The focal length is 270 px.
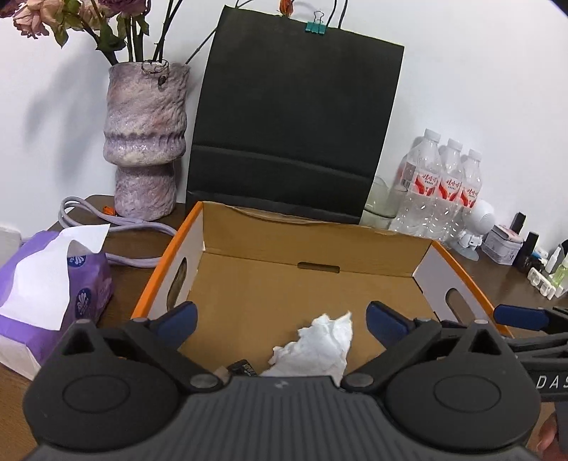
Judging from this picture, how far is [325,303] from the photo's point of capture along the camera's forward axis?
294 millimetres

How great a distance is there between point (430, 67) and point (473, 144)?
19.2 centimetres

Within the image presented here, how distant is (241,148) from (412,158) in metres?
0.308

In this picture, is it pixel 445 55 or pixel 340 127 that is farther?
pixel 445 55

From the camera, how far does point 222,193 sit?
0.350 m

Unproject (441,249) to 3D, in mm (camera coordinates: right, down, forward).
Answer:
(217, 16, 316)

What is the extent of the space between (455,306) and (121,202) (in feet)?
1.601

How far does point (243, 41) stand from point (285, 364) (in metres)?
0.353

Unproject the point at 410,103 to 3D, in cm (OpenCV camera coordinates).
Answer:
(23.4, -24.7, 39.9)

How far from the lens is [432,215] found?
1.519 feet

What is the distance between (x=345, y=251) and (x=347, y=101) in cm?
19.6

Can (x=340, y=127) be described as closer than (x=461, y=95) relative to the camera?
Yes

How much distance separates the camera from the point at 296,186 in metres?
0.354

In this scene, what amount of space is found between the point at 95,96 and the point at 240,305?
1.526 feet

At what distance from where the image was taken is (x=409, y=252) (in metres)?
0.345

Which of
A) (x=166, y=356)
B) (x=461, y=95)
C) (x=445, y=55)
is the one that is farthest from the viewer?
(x=461, y=95)

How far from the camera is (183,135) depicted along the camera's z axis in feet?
1.183

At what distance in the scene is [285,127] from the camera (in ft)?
1.042

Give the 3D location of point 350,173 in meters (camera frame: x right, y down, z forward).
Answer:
(0.093, -0.088, 0.344)

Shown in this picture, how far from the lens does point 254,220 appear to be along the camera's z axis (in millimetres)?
312

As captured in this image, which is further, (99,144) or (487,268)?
(487,268)

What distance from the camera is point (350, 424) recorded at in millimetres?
44

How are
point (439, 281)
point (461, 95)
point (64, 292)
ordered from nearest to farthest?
point (64, 292)
point (439, 281)
point (461, 95)
